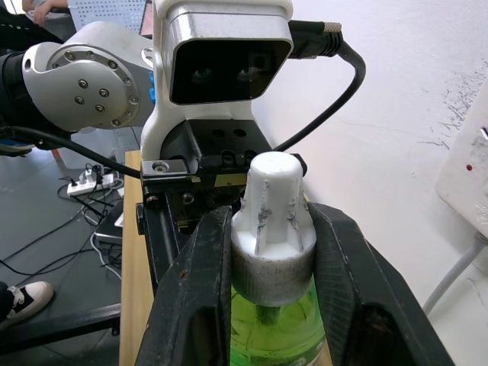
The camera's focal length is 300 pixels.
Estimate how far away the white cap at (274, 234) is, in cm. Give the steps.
Physical size ≈ 4.4 cm
Edges: (274, 152), (274, 306)
Size in pixels = 306 - 152 = 154 px
Depth = focal length · physical size / size in pixels = 300 · 4.4 / 154 = 8.6 cm
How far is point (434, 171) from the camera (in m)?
0.268
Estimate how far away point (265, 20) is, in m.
0.099
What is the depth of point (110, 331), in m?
0.851
